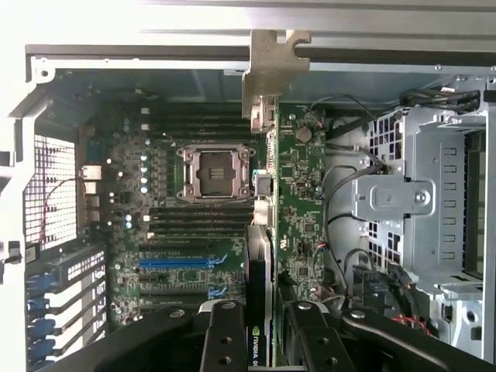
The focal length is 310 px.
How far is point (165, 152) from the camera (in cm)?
39.2
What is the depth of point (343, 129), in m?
0.415
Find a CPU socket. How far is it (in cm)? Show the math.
Position in the image: (215, 168)
Edges: (216, 144), (216, 199)
Span in pixels = 199 - 144 = 55 px
Actual span ≈ 7.1 cm
Depth = focal length · actual span / span in pixels = 310 · 7.1 / 55 = 40.0 cm
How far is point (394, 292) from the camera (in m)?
0.326
